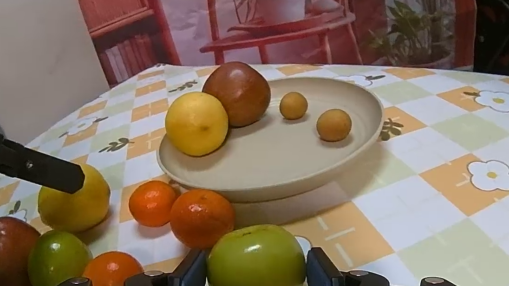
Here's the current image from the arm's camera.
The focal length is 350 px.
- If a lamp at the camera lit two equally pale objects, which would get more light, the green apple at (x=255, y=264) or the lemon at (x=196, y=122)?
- The green apple.
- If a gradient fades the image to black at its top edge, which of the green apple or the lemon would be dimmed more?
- The lemon.
